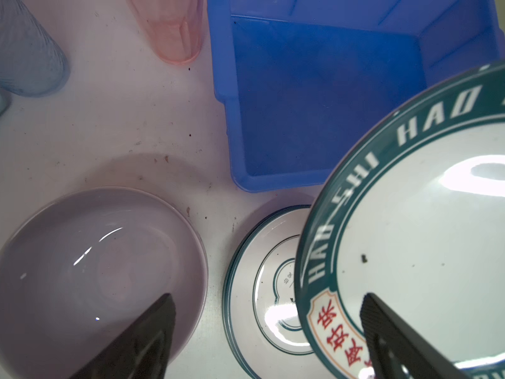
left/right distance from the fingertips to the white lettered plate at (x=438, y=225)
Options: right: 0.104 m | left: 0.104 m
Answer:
right: 0.104 m
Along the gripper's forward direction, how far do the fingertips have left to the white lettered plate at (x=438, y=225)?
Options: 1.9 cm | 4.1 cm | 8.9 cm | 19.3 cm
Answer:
4.1 cm
